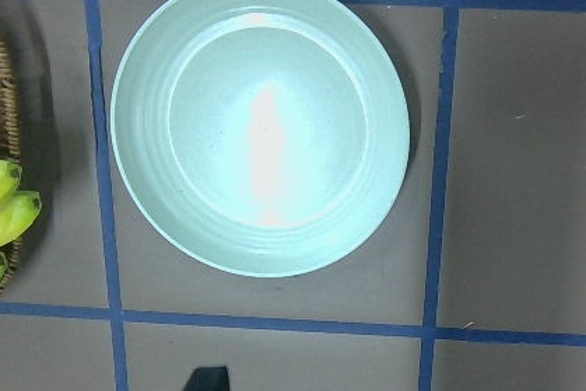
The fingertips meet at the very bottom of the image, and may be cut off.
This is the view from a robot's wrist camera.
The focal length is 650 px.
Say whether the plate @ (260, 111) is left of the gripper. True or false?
true
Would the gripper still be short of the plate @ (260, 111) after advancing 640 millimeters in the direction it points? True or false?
false
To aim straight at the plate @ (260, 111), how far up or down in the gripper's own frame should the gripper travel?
up by 50 millimeters
